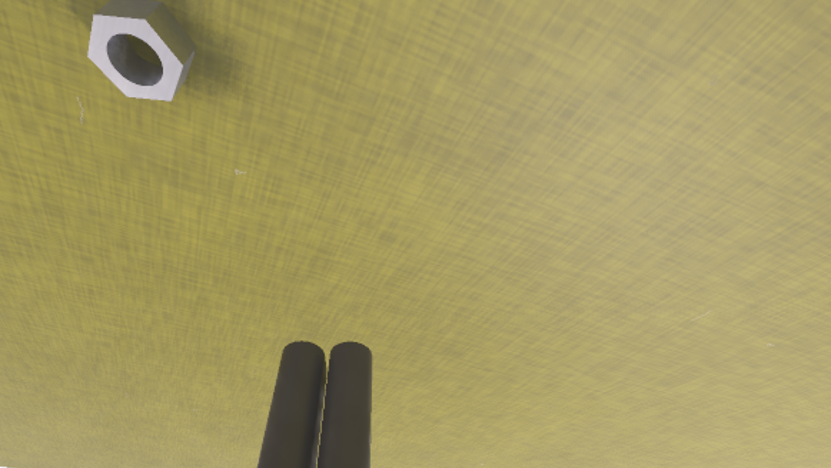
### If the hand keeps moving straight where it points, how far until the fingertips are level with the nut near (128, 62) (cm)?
5.1cm

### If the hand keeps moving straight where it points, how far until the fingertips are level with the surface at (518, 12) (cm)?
4.9cm

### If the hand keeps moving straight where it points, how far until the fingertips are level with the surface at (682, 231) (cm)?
5.8cm

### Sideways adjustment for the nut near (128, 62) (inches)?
left 2.0in

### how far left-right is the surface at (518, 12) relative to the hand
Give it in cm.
right 4.2cm

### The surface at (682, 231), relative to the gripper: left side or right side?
right

